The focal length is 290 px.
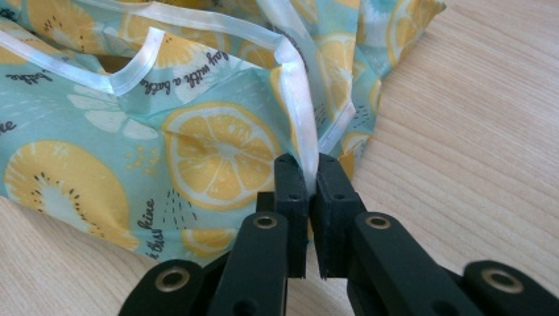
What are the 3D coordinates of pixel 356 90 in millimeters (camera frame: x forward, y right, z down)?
(137, 37, -32)

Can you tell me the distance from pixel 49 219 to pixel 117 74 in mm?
78

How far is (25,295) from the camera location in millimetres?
122

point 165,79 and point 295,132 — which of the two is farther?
point 165,79

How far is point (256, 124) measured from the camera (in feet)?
0.397

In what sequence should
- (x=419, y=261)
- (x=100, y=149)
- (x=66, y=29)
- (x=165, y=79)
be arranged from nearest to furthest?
(x=419, y=261)
(x=100, y=149)
(x=165, y=79)
(x=66, y=29)

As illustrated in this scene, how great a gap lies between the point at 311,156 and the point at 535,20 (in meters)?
0.195

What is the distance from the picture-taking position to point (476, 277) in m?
0.054

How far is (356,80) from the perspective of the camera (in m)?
0.138

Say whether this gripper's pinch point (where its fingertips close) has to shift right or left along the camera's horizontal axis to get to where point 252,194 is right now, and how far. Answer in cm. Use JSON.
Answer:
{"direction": "left", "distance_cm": 1.9}

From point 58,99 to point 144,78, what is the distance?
3.9 centimetres

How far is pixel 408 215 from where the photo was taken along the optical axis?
0.433 ft

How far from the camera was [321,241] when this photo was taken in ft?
0.266

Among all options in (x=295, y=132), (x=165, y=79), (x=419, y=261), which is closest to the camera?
(x=419, y=261)

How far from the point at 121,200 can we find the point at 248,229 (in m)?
0.064

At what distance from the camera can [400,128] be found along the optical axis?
151 mm

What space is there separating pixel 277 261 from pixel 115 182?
8.2 centimetres

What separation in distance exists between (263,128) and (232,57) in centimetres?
4.0

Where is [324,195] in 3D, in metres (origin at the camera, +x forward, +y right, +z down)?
(0.079, 0.013, 0.010)

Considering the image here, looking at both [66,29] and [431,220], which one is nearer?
[431,220]

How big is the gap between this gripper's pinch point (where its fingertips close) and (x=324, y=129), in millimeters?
21

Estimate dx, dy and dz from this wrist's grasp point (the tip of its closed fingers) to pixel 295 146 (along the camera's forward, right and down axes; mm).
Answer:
(-15, -3, -10)

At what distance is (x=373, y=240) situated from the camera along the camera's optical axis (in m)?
0.062

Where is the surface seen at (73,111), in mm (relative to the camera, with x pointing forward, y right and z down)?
(129, -93, -21)

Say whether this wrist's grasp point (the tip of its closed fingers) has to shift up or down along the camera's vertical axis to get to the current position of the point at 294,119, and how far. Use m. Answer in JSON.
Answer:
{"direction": "up", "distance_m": 0.020}

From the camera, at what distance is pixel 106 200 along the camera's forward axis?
4.03 inches

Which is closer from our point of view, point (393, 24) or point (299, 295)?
point (299, 295)
